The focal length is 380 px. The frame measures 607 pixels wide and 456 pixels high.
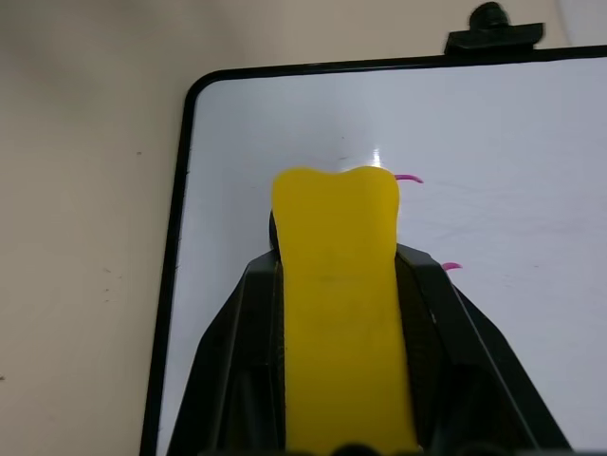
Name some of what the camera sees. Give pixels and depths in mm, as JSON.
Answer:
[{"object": "eraser", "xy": [337, 313], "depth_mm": 80}]

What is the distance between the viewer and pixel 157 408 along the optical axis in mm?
109

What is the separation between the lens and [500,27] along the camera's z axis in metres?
0.137

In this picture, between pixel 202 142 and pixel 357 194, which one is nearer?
pixel 357 194

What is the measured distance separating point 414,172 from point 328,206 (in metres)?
0.050

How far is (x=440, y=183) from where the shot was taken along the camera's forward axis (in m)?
0.125

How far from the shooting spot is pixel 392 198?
0.303 ft

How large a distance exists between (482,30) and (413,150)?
5.6cm

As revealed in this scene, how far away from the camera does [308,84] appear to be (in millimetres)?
143

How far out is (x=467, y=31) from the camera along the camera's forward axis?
14.1 centimetres

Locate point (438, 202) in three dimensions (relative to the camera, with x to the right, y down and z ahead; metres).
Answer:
(0.046, -0.008, 0.122)

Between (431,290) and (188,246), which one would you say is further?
(188,246)

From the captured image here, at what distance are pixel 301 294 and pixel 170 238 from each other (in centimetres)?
6.4

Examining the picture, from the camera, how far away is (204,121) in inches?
5.54

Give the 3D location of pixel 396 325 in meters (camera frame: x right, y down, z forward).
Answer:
(0.021, 0.021, 0.079)

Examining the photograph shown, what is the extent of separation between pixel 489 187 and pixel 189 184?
102mm

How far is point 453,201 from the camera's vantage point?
0.122 metres
